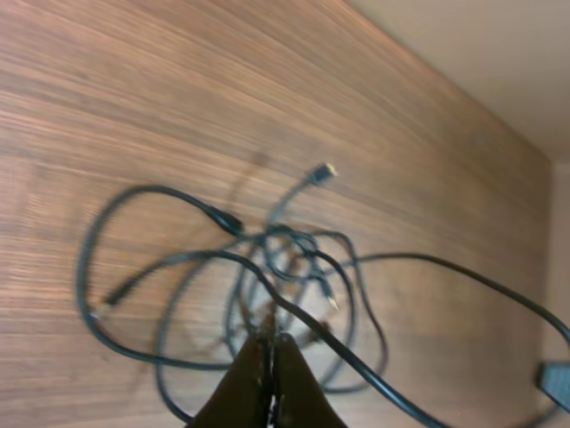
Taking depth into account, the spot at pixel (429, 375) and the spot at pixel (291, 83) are 44.4 centimeters apart.
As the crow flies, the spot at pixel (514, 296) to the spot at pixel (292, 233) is 54.5 centimeters.
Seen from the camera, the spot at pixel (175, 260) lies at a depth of 33.0 centimeters.
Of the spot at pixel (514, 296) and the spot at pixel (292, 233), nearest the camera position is the spot at pixel (292, 233).
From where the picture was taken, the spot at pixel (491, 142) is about 68.3 centimeters away.
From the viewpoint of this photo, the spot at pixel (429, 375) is 55.4 centimeters away.
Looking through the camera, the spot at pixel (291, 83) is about 41.2 centimeters away.
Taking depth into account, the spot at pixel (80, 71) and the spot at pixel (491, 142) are 65.3 centimeters apart.
